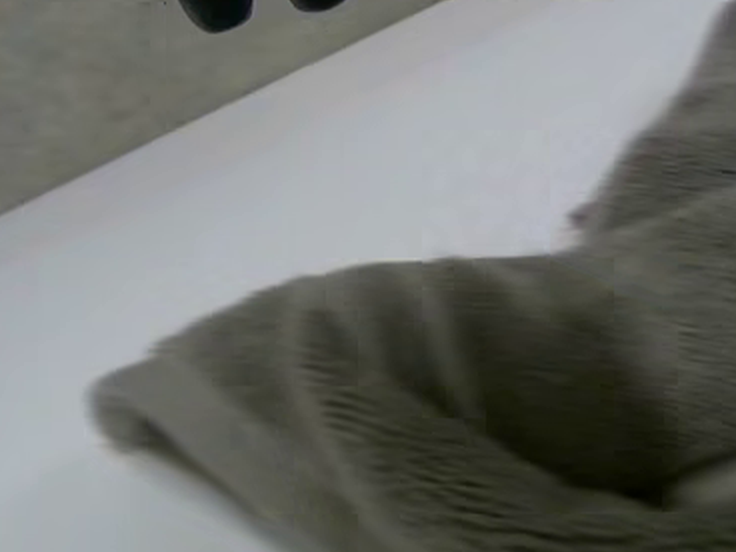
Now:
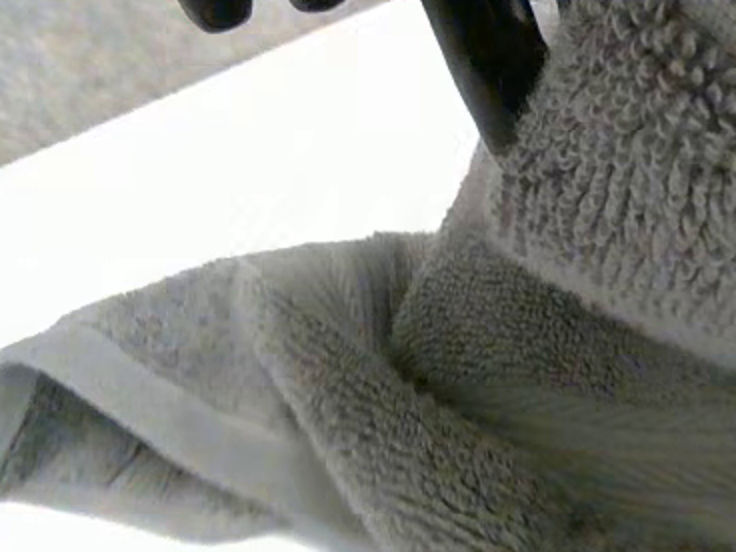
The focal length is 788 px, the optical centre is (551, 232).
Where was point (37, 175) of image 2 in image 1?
[69, 204]
